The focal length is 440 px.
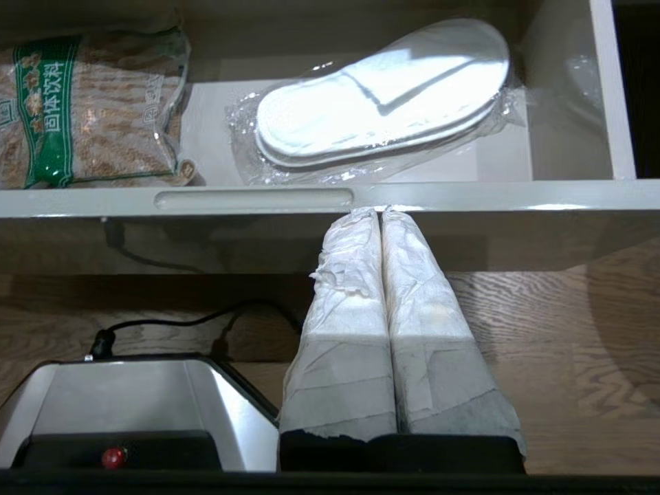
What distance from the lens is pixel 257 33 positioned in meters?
0.53

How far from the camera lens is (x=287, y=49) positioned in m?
0.52

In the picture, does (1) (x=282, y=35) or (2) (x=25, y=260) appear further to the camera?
(1) (x=282, y=35)

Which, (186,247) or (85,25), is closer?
(186,247)

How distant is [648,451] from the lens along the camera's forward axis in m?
0.75

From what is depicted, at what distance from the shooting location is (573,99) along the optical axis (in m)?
0.36

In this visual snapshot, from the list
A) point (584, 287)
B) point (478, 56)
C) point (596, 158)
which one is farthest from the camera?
point (584, 287)

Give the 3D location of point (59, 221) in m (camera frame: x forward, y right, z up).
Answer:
(0.277, -0.166, 0.016)

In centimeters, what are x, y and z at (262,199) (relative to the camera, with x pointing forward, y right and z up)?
(26.1, -3.9, 2.8)

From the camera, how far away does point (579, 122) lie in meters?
0.36

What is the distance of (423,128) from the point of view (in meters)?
0.45

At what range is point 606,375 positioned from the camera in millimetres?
770

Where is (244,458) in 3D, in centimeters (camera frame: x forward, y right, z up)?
(56.5, -10.8, -26.9)

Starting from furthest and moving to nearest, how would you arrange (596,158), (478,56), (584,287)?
(584,287), (478,56), (596,158)

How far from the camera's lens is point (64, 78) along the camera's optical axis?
47.9 cm

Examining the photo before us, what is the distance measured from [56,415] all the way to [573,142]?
691 millimetres

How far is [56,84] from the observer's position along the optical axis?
18.77 inches

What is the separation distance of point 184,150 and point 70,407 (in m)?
0.39

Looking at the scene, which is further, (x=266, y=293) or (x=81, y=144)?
(x=266, y=293)

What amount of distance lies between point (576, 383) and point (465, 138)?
55.2 centimetres

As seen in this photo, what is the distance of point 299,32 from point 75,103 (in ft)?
0.84

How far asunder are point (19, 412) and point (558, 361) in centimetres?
84.6

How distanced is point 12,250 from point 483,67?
45.1 cm
